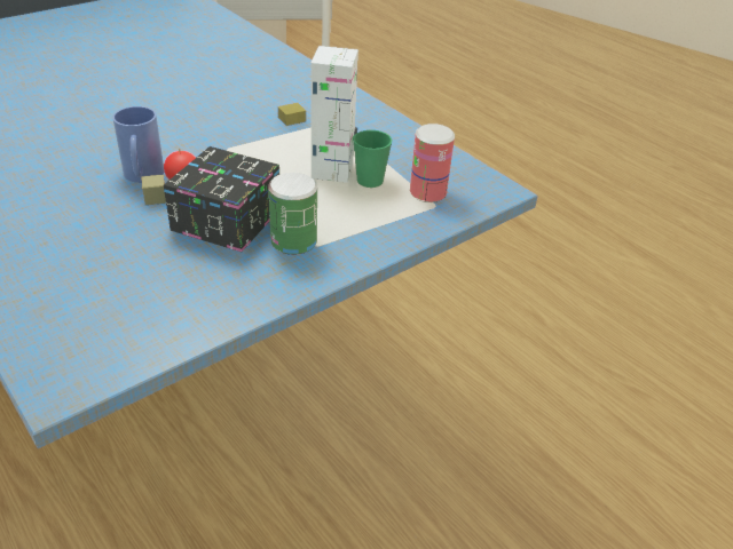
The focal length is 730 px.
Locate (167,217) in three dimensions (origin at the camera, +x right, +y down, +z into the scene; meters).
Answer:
(-0.328, -0.094, 1.209)

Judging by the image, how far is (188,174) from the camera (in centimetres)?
115.0

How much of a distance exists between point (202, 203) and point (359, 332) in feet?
3.905

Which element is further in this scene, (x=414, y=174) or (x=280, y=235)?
(x=414, y=174)

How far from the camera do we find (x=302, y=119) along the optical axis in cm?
147.9

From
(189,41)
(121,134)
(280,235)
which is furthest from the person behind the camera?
(189,41)

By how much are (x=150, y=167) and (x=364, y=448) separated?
38.51 inches

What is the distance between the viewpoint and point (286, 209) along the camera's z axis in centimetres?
108.9

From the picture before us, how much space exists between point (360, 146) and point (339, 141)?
0.040 metres

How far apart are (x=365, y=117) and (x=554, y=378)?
3.424ft

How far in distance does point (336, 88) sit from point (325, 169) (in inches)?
6.21

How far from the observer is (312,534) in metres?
1.716

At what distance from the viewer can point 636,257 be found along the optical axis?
260.9 centimetres

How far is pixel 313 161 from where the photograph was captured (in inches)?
51.09

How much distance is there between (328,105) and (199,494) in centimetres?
104.9

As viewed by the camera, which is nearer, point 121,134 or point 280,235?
point 280,235

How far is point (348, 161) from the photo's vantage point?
129.2 centimetres

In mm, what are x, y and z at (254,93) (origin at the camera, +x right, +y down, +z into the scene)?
(-241, -391, 1575)

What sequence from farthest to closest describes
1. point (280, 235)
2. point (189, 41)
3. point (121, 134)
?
point (189, 41) → point (121, 134) → point (280, 235)

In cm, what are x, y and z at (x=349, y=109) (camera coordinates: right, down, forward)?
(-2.8, -27.7, 122.4)

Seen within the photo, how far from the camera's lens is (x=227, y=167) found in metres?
1.171

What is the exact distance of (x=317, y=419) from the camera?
1.980m
